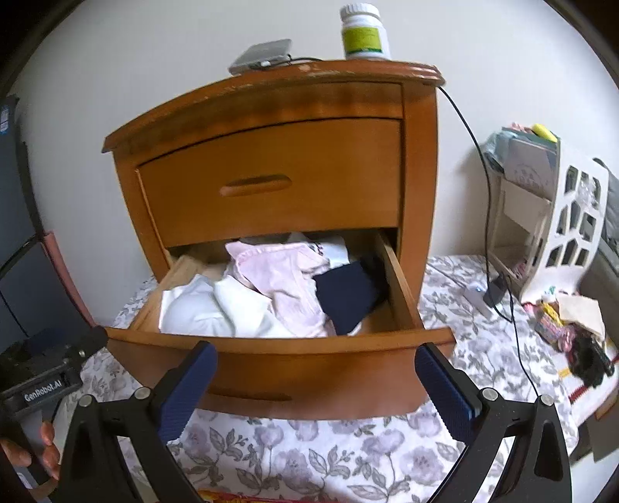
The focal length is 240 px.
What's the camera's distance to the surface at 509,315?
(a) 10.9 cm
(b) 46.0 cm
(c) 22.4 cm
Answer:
b
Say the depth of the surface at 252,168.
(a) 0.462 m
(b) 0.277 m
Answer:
b
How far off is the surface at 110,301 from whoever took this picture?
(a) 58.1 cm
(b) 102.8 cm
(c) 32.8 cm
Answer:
b
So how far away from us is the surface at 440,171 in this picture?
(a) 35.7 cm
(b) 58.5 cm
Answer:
b
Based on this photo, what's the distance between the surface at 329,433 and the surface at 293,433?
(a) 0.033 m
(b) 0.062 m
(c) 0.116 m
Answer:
b
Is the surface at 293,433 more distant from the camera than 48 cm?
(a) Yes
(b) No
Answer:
b
